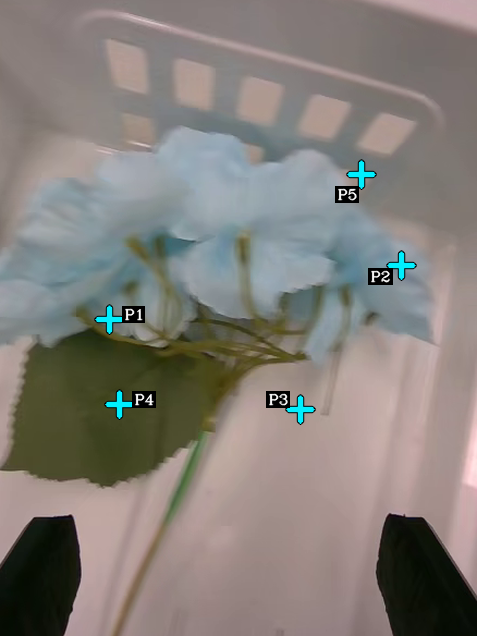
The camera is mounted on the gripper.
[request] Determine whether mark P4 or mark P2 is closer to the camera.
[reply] mark P2
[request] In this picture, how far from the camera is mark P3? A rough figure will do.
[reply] 0.21 m
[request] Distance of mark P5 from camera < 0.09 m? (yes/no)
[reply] no
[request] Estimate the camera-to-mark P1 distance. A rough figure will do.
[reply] 0.18 m
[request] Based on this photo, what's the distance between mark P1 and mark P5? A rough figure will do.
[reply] 0.13 m
